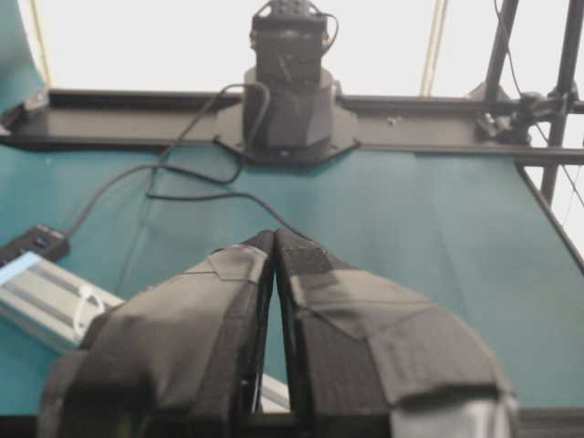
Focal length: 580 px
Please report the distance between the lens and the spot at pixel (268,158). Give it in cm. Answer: 75.8 cm or so.
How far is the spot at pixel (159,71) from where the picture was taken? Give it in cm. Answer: That's 146.5 cm.
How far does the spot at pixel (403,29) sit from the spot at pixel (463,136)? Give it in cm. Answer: About 67.4 cm apart.
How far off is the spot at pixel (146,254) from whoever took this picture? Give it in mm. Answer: About 601 mm from the camera.
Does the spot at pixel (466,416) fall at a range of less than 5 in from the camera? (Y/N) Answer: Y.
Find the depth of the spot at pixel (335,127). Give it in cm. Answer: Approximately 83.7 cm.
